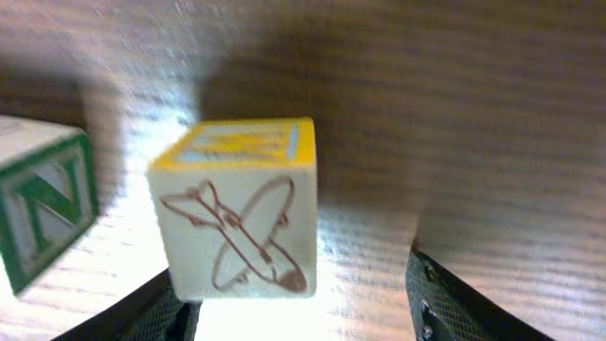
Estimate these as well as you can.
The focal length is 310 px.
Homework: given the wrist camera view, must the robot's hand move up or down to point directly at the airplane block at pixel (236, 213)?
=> up
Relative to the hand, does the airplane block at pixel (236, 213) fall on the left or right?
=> left
